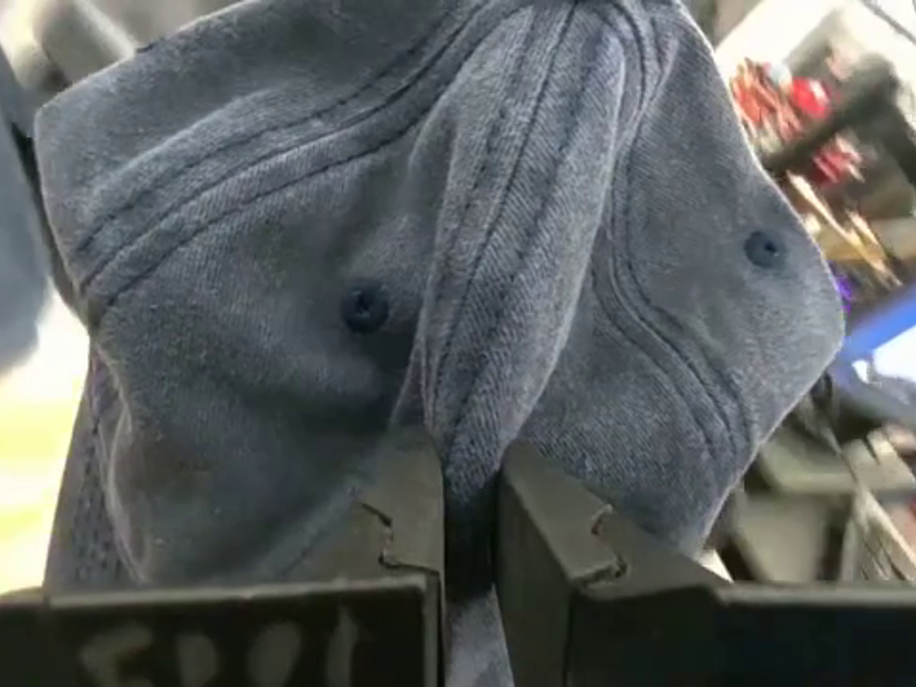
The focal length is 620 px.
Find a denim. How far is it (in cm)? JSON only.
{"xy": [470, 161], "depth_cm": 10.5}
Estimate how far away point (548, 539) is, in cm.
6.8
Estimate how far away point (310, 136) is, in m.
0.12
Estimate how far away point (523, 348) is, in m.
0.10
